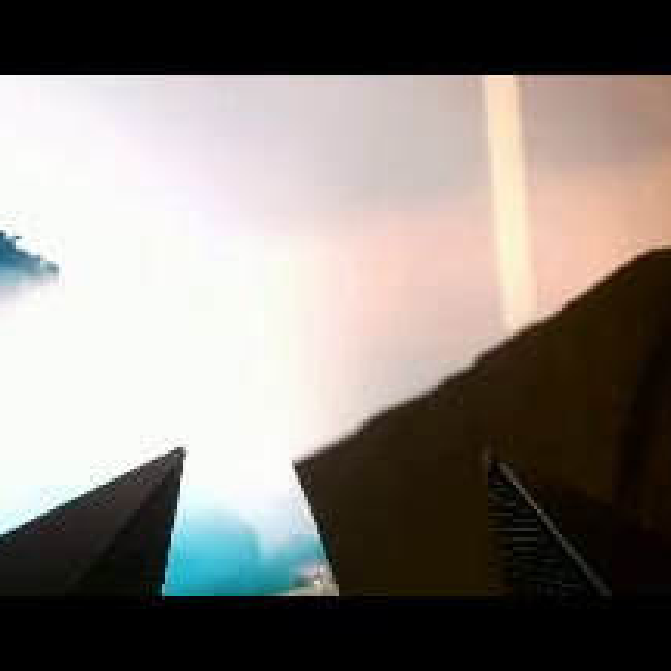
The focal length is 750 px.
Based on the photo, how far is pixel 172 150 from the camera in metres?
0.236

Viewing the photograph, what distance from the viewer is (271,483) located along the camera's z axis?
0.247 m

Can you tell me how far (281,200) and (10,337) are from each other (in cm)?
9.8

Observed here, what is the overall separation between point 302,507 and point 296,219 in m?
0.099

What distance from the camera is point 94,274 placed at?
0.222 m

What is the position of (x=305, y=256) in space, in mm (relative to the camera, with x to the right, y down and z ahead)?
(-10, -27, 258)

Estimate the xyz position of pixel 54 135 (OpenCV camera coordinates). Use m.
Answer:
(-0.083, -0.059, 0.219)

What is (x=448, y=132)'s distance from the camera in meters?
0.291

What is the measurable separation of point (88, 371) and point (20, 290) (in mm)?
30

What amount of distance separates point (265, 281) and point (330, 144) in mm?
56

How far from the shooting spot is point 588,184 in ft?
1.070

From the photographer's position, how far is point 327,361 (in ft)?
0.851

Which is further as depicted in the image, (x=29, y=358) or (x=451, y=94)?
(x=451, y=94)

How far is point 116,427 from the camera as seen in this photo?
22.3 cm

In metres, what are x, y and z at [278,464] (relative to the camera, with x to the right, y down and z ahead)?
(-0.019, 0.043, 0.248)

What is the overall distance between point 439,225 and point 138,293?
0.120 metres

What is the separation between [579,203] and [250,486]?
18.7 centimetres

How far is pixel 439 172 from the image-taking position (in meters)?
0.288

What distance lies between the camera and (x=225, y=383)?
0.241m
